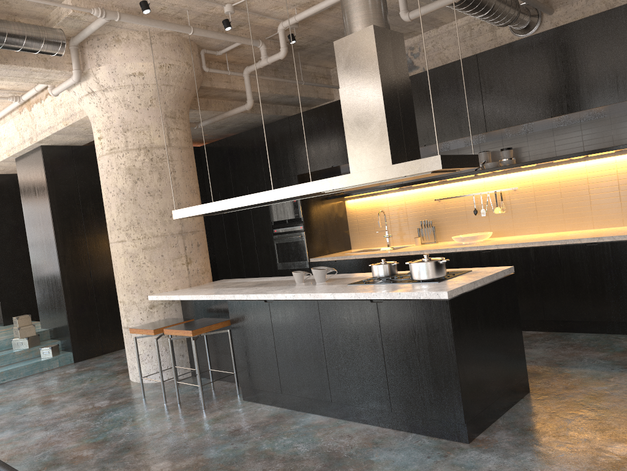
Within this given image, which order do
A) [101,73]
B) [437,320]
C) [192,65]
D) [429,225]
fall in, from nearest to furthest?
[437,320]
[101,73]
[192,65]
[429,225]

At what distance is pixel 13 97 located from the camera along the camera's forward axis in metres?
6.96

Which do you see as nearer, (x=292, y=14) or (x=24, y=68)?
(x=24, y=68)

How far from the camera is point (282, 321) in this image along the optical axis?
4.32 meters

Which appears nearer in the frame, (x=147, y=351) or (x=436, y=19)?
(x=147, y=351)

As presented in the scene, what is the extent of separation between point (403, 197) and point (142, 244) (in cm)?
380

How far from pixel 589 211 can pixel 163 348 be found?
16.4 feet

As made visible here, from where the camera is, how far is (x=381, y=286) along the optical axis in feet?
12.8

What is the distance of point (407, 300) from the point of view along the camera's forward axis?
11.5 ft

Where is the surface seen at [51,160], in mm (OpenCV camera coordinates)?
(-3620, -1026, 7491)

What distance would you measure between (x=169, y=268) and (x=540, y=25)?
16.6 ft

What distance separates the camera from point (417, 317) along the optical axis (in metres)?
3.46

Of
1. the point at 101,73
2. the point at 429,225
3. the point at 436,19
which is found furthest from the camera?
the point at 429,225

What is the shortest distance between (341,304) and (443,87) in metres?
3.38

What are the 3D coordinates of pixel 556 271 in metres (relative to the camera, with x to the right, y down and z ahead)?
(2.47, 0.37, 5.53)

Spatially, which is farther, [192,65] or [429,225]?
[429,225]

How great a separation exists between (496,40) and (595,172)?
201 cm

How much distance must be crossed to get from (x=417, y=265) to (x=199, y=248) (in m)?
3.07

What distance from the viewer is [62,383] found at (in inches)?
252

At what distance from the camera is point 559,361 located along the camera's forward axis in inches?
184

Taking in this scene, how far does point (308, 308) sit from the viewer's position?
4.11 m

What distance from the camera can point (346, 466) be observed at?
10.7ft

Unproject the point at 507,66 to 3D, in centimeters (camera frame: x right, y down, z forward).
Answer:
(201, -175, 563)
